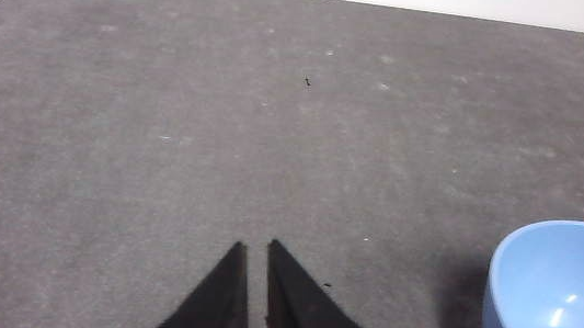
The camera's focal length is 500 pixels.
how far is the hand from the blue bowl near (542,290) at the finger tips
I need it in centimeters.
The gap is 21cm.
